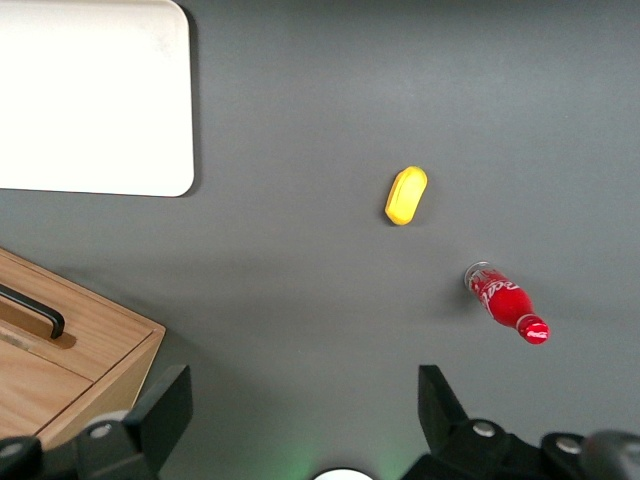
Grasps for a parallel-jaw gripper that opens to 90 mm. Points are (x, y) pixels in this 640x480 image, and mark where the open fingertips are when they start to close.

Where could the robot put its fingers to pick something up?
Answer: [[383, 186], [421, 201]]

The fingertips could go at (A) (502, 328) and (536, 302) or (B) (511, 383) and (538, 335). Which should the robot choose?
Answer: A

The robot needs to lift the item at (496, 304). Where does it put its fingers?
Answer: [[507, 347], [537, 291]]

